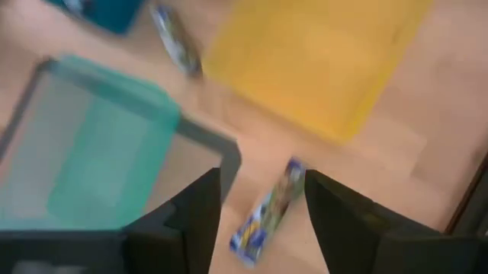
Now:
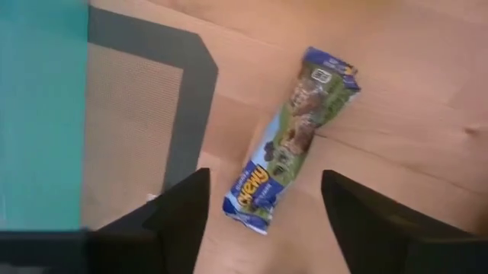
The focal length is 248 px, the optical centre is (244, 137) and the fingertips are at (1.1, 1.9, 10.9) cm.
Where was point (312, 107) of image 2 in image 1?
[288, 189]
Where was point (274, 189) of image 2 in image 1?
[263, 234]
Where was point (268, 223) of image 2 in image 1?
[256, 259]
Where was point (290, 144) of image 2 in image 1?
[275, 209]
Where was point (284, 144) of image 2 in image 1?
[272, 208]
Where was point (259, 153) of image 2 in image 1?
[258, 210]
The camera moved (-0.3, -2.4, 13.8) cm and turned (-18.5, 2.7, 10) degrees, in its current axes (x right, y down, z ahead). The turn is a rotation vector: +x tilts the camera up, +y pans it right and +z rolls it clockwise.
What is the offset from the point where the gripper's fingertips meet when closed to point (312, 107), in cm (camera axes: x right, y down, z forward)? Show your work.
Same point in image 1: (288, 189)
Lens distortion: small
Without the rotation = (288, 189) rotated by (18.5, -2.7, -10) degrees = (277, 101)
Shift in x = 277 − 312 = -35 px
Pixels from centre = 277 − 244 = 33 px
Depth = (focal length × move right − pixels from centre × move ahead) / shift = (248 × (-0.3) − 33 × 13.8) / (-35) = (-74.4 − 455.4) / (-35) = -529.8 / (-35) = 15.1 cm
Right of the camera = (x − centre x) × depth / focal length = (312 − 244) × 15.1 / 248 = 4.1 cm
Down from the camera = (y − centre y) × depth / focal length = (107 − 137) × 15.1 / 248 = -1.8 cm
Offset = (right, down, depth) − fingertips = (4.1, -1.8, 15.1) − (1.1, 1.9, 10.9) = (3.0, -3.7, 4.2) cm
Would closing now pinch that exact spot? no
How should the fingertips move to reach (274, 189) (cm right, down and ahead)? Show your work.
Same point in image 1: (263, 234)
Lens distortion: small
Without the rotation = (263, 234) rotated by (18.5, -2.7, -10) degrees = (259, 146)
Shift in y = 146 − 189 = -43 px
Pixels from centre = 146 − 137 = 9 px
Depth = (focal length × move down − pixels from centre × move ahead) / shift = (248 × (-2.4) − 9 × 13.8) / (-43) = (-595.2 − 124.2) / (-43) = -719.4 / (-43) = 16.7 cm
Right of the camera = (x − centre x) × depth / focal length = (274 − 244) × 16.7 / 248 = 2.0 cm
Down from the camera = (y − centre y) × depth / focal length = (189 − 137) × 16.7 / 248 = 3.5 cm
Offset = (right, down, depth) − fingertips = (2.0, 3.5, 16.7) − (1.1, 1.9, 10.9) = (0.9, 1.6, 5.8) cm
Would closing now pinch that exact spot? no
